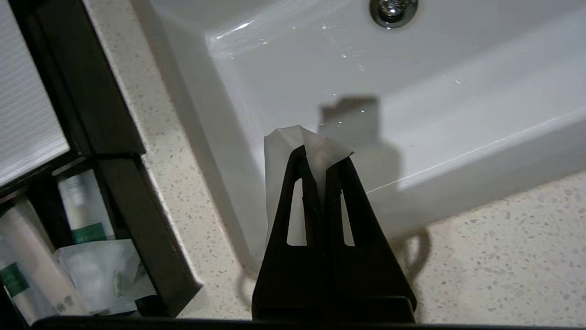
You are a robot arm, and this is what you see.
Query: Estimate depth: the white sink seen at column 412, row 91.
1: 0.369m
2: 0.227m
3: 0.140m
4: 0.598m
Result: 1
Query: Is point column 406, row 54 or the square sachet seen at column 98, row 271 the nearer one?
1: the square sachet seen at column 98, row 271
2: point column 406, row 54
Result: 1
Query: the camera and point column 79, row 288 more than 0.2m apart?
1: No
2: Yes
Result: 2
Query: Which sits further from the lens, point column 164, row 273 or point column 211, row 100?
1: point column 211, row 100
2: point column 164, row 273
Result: 1
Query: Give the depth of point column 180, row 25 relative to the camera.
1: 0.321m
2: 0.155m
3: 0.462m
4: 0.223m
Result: 1
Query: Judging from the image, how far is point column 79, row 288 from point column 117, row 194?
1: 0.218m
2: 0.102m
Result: 2
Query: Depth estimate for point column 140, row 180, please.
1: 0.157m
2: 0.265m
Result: 2
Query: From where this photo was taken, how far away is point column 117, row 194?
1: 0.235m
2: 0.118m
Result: 1
